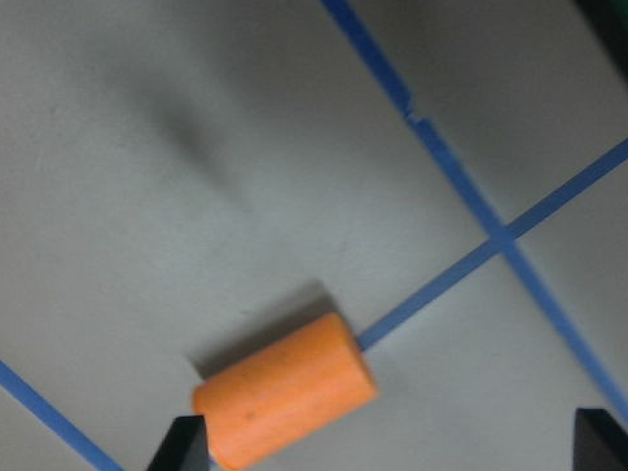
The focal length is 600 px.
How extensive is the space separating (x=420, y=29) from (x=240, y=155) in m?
0.100

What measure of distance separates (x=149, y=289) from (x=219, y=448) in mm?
82

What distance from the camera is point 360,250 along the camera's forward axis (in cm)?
29.7

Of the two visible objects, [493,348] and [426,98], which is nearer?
[426,98]

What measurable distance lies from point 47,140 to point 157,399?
0.453 feet

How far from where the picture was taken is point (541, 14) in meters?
0.265

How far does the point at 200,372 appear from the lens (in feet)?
1.016

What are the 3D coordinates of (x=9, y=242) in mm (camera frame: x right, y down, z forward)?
(-139, 3, 280)

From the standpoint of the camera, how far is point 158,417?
0.316 meters

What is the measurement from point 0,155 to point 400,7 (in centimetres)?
18.9

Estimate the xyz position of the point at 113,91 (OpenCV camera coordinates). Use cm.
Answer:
(-8.8, -6.3, 26.3)

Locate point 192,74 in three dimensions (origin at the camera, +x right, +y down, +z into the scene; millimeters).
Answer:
(-54, -71, 264)

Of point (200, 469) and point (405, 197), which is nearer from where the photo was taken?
point (200, 469)

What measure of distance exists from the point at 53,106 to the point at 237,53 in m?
0.083

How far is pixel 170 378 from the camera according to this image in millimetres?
309

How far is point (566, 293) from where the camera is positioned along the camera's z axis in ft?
1.033

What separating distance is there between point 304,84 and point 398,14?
5.2 centimetres

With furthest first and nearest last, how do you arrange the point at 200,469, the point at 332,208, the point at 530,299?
the point at 530,299 → the point at 332,208 → the point at 200,469

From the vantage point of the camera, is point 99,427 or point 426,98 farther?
point 99,427

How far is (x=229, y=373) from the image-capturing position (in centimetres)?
30.2

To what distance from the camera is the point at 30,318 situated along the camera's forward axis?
0.962ft

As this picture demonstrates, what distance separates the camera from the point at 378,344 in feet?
1.031

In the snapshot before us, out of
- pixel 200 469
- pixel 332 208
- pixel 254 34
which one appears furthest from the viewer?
pixel 332 208
